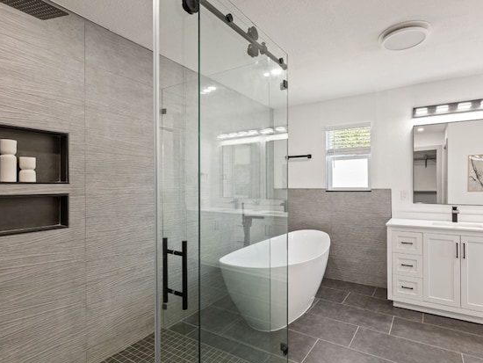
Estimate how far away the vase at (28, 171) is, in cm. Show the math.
Endpoints: (27, 156), (27, 182)
Physical size ≈ 16.2 cm
Size in pixels = 182 - 156 = 26 px
Focal length ≈ 280 px
Depth = focal length · physical size / size in pixels = 280 · 16.2 / 26 = 174.5 cm
